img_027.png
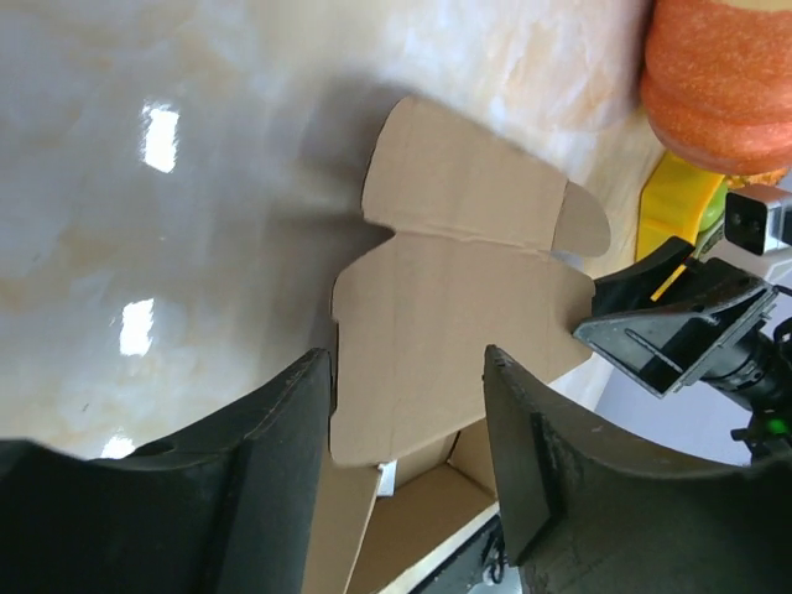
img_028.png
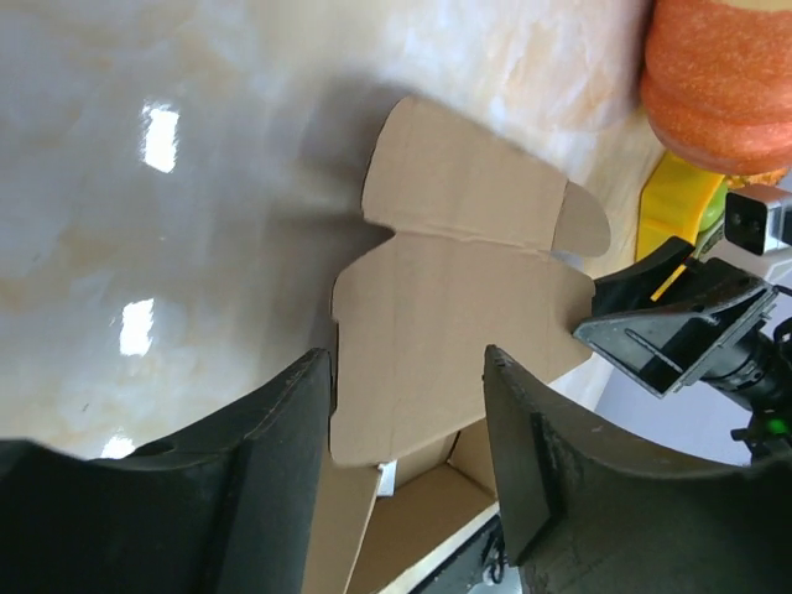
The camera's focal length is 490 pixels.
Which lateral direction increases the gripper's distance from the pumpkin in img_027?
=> left
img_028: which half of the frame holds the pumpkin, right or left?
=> right
